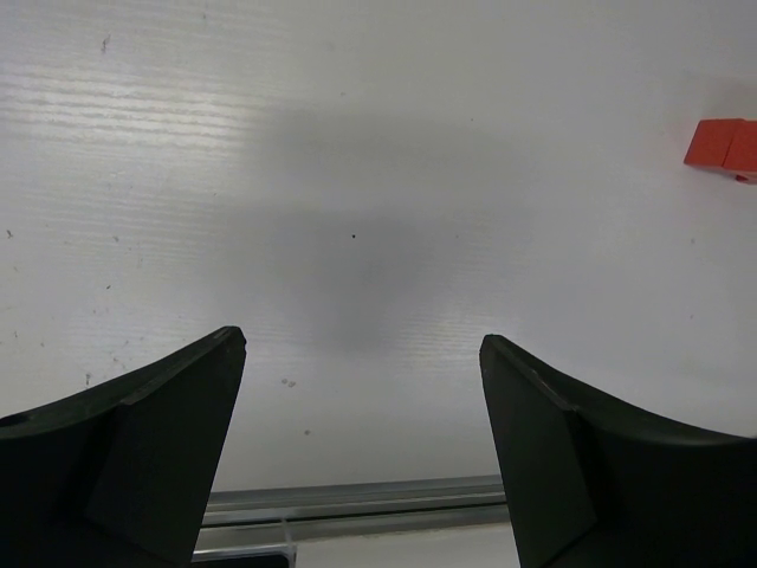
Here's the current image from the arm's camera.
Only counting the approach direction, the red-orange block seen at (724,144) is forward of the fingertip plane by 175 mm.
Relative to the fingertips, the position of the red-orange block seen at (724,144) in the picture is higher.
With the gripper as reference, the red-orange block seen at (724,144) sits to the right.
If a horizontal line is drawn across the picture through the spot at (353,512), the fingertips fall above it.
